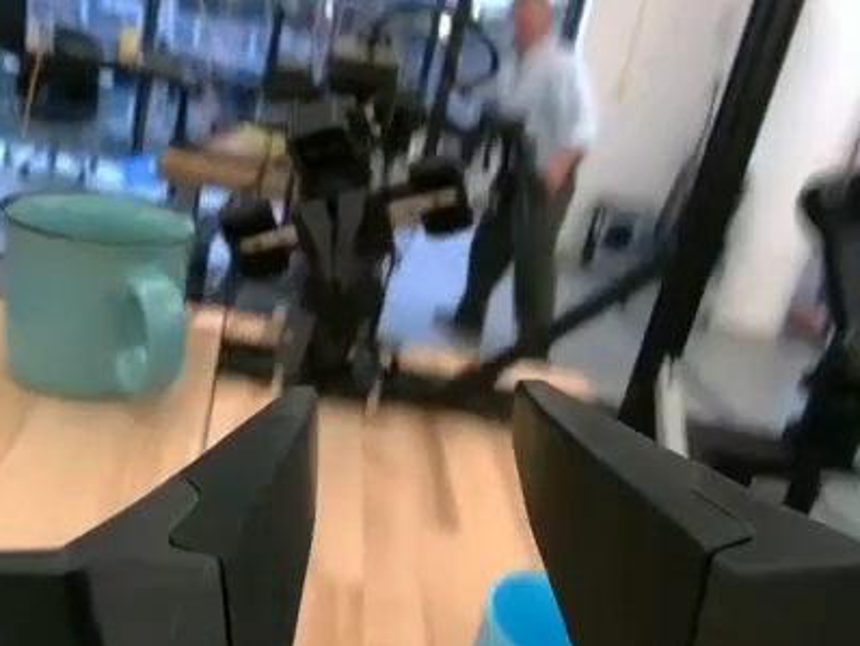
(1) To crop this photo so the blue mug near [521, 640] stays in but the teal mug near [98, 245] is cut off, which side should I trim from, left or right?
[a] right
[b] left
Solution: [b] left
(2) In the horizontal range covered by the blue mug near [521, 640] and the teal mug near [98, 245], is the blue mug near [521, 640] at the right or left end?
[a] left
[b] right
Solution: [b] right
